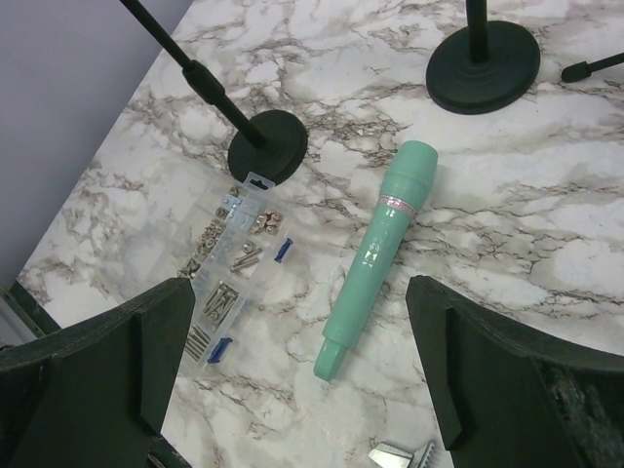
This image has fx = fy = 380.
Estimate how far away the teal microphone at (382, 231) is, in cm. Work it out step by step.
True size ≈ 23.3 cm
Edge pixels: (315, 373), (425, 144)
Size in the image = √((425 - 315)² + (373 - 144)²) = 254 px
Depth = focal length × true size / size in the image = 380 × 23.3 / 254 = 34.9 cm
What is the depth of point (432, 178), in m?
0.358
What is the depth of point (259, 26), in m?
0.590
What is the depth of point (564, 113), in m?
0.352
